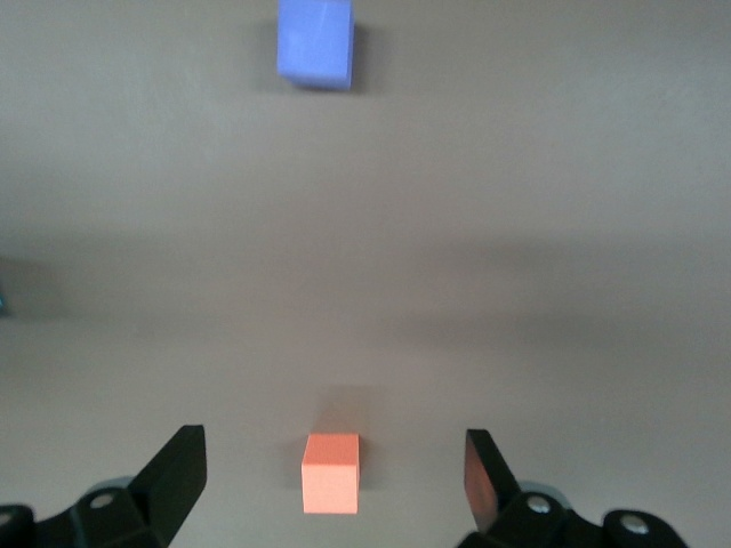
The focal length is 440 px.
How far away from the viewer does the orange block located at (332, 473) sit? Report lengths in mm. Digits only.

481

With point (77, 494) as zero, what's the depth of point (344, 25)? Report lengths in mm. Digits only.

-197

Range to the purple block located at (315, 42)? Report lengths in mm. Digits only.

364

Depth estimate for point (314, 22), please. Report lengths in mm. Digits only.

360

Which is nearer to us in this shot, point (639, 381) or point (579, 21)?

point (579, 21)

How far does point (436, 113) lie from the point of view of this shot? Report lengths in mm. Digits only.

435

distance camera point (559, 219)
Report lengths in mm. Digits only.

461

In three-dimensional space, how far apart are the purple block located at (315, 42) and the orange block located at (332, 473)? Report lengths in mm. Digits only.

426

